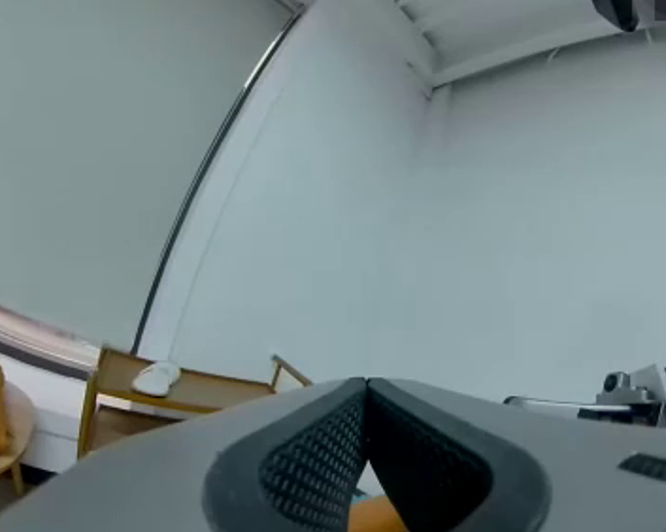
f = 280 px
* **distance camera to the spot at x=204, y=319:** 107.9 centimeters
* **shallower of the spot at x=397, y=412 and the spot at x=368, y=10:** the spot at x=397, y=412
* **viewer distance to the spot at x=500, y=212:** 119.4 centimeters
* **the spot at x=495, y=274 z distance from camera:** 113.2 centimeters
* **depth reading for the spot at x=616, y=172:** 80.8 centimeters
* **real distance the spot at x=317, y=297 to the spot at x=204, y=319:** 51.4 centimeters
